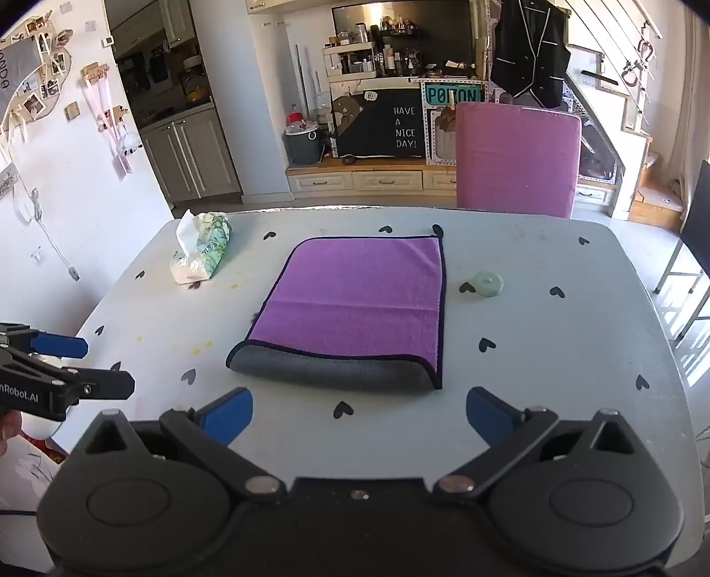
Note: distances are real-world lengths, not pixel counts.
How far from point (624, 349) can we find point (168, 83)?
3493mm

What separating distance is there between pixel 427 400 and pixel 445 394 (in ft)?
0.077

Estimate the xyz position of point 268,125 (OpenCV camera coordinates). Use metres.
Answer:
(-0.651, -1.262, 1.977)

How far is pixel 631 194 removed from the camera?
166.8cm

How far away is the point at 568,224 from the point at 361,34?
5.986 feet

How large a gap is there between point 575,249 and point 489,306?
261mm

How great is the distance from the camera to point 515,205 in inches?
69.48

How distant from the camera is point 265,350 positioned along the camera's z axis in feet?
1.483

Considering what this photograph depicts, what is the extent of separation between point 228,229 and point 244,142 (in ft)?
6.007

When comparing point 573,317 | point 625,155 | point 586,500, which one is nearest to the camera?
point 586,500

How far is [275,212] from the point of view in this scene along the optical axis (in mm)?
777

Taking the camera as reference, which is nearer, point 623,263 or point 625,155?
point 623,263

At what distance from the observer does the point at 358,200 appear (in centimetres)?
221.9

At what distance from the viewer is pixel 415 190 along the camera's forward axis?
7.031 ft

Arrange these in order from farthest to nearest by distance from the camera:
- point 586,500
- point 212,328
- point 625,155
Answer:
1. point 625,155
2. point 212,328
3. point 586,500

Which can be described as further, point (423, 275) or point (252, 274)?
point (252, 274)

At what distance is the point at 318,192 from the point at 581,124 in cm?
190.9

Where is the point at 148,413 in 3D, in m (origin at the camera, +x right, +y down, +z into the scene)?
(-0.330, 0.164, 0.415)

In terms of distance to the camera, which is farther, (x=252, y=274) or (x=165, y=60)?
(x=165, y=60)

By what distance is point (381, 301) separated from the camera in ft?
1.690

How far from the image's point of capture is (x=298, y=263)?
609mm

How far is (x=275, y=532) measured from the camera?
0.144 ft

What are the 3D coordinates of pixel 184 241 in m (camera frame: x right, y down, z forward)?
(-0.361, -0.135, 0.594)
